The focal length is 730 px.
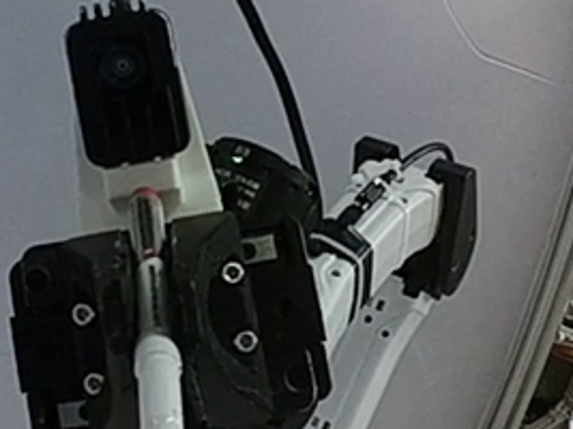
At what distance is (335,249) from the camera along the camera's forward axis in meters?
0.42

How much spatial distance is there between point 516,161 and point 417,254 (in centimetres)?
23.8

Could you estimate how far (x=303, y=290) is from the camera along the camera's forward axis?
24.2cm

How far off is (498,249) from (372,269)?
348 mm

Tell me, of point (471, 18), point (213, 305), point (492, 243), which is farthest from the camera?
point (492, 243)

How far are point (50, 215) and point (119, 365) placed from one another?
56.7cm

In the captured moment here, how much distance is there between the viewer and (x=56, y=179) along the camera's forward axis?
68.7cm

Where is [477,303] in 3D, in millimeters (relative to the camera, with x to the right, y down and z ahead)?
(202, 94, 754)

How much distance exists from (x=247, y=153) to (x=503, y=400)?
0.57 m

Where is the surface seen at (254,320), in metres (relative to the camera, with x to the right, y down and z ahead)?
(-0.009, 0.032, 0.222)

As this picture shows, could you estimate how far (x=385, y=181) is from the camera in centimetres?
48.8

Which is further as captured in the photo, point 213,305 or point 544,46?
point 544,46

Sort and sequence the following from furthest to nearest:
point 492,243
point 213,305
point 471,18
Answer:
point 492,243
point 471,18
point 213,305

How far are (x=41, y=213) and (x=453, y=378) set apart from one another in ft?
1.53

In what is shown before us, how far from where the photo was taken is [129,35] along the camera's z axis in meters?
0.22

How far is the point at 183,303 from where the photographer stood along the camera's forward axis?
18.6cm

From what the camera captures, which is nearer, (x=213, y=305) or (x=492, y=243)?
(x=213, y=305)

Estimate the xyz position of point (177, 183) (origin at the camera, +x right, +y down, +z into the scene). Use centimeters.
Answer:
(-3.6, -1.0, 23.7)

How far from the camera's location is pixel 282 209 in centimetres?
31.4

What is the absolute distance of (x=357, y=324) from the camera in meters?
0.55

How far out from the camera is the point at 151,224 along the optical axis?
0.717 ft

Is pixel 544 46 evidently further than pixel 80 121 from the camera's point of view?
Yes

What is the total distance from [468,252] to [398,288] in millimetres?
64
